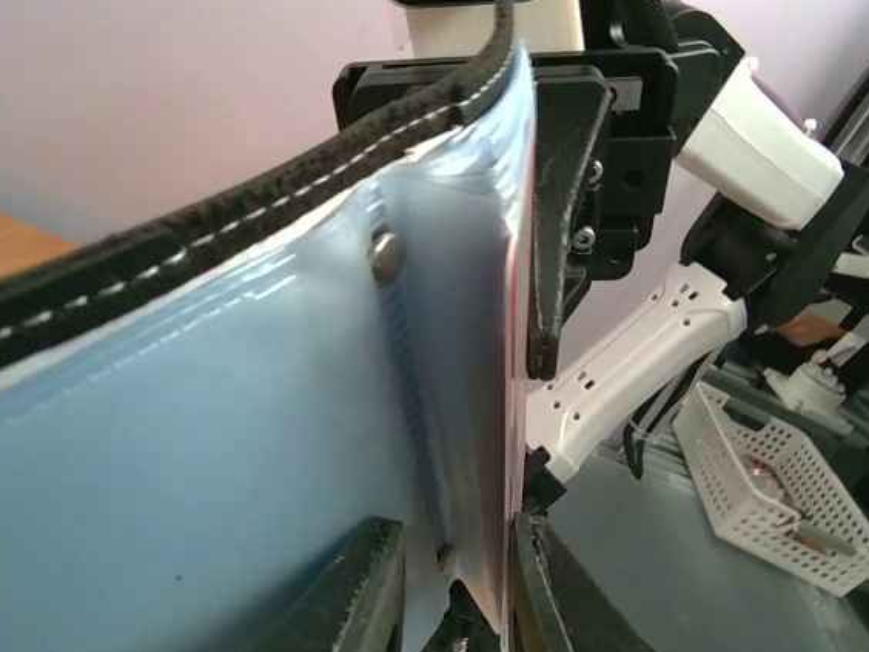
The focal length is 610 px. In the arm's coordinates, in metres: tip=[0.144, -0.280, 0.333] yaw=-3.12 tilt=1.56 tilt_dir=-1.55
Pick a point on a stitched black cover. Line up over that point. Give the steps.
Stitched black cover: pixel (40, 309)
Going straight down, the gripper lands: below the image
Error right in the image ≈ -0.052 m
Error up in the image ≈ -0.027 m (measured parallel to the ground, though from here the point appears above the landing spot)
Image right, in the arm's axes = (cos(yaw), sin(yaw)) = (cos(-3.12), sin(-3.12)) = (-1.000, -0.022)
Image up, in the arm's axes = (-sin(yaw), cos(yaw)) = (0.022, -1.000)
Move = error right × image right + error up × image up = -0.052 × (-1.000, -0.022) + (-0.027) × (0.022, -1.000) = (0.051, 0.028) m
Goal = tip + move = (0.144, -0.280) + (0.051, 0.028) = (0.195, -0.252) m
Distance to move = √(0.051² + 0.028²) = 0.058 m
Lined up before moving (within 0.02 m)? 0.058 ≥ 0.02, so no
